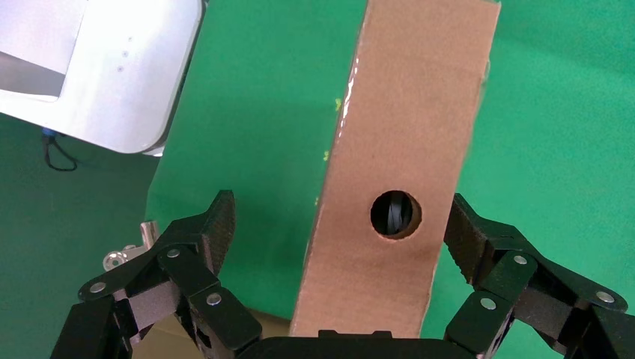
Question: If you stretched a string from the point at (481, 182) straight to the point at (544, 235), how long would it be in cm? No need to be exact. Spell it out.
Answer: eight centimetres

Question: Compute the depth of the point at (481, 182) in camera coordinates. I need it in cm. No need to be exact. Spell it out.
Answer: thirty-three centimetres

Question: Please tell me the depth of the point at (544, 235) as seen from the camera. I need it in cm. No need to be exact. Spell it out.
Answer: thirty-two centimetres

